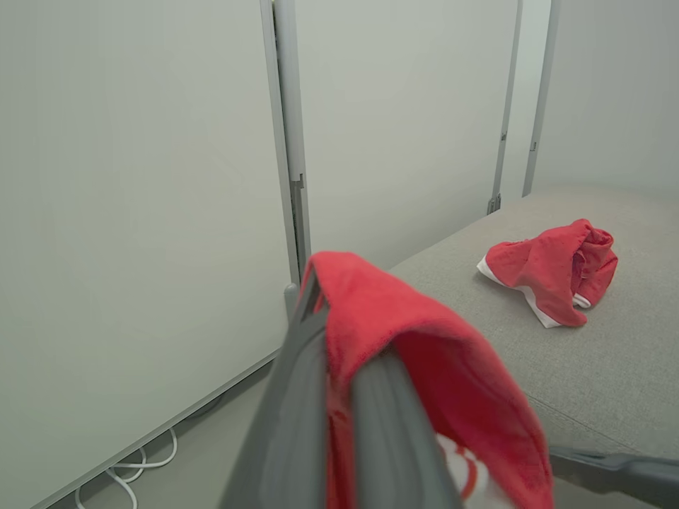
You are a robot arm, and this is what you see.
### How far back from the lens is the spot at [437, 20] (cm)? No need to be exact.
94

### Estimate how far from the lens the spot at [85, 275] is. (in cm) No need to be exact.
54

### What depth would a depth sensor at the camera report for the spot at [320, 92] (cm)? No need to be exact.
75

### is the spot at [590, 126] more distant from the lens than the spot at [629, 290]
yes

